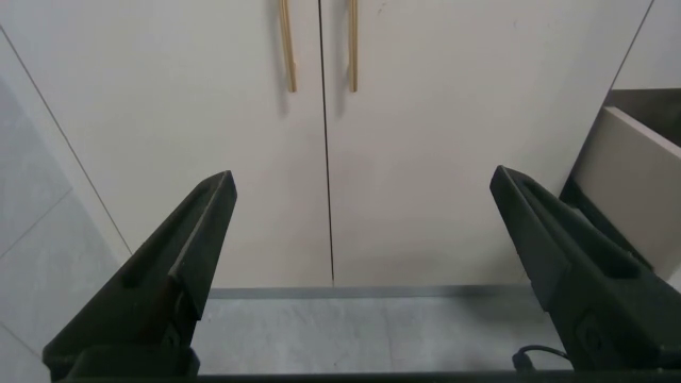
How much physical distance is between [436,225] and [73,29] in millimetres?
578

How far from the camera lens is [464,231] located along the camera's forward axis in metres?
0.62

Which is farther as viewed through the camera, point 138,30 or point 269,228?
point 269,228

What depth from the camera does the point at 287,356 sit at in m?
0.71

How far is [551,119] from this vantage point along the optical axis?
0.48m

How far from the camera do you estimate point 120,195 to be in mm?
560

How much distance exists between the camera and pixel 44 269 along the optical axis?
49.9cm

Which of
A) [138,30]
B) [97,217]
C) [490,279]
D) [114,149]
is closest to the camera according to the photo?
[138,30]

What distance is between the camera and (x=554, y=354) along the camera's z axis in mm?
706

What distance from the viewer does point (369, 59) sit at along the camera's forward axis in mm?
431

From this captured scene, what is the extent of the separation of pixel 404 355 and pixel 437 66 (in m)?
0.56

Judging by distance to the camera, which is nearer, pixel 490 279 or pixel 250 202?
pixel 250 202

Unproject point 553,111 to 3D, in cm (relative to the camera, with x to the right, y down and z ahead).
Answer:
(29.1, -11.7, 47.7)

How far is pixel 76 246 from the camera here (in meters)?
0.56

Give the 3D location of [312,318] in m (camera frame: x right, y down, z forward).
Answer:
(-0.064, 0.270, 0.775)

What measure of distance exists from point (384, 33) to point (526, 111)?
224 mm

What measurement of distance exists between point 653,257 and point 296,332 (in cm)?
61.8
